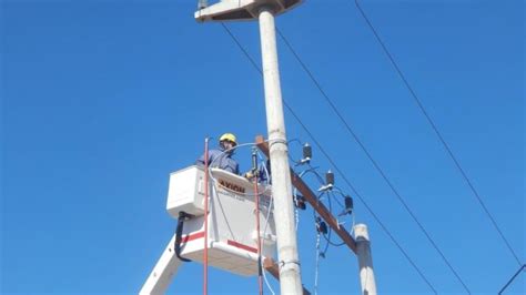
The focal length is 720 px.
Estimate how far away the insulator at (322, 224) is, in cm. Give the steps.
Endpoints: (320, 217), (322, 234)
Real size ~ 24.9 cm
Size in the image = sqrt((322 - 320)**2 + (234 - 217)**2) = 17 px
Depth = focal length * real size / size in the image = 720 * 24.9 / 17 = 1054.6 cm
